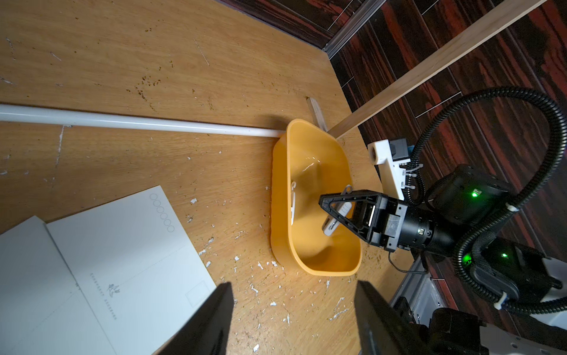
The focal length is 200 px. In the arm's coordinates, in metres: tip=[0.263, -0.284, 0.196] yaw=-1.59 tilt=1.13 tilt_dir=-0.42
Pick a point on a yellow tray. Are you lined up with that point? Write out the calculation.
Yellow tray: pixel (310, 158)
Spot straight below the gripper: (184, 296)
Gap right in the image ≈ 0.189 m
Gap up in the image ≈ 0.245 m
Image right, in the arm's axes = (cos(yaw), sin(yaw)) = (cos(-1.59), sin(-1.59)) = (-0.019, -1.000)
Image up, in the arm's axes = (-sin(yaw), cos(yaw)) = (1.000, -0.019)
Move = gap right × image right + gap up × image up = 0.189 × (-0.019, -1.000) + 0.245 × (1.000, -0.019) = (0.241, -0.194) m
Goal = tip + move = (0.263, -0.284) + (0.241, -0.194) = (0.504, -0.478) m
Length of the move = √(0.241² + (-0.194)²) = 0.309 m
Lined up (within 0.02 m)? 0.309 ≥ 0.02, so no
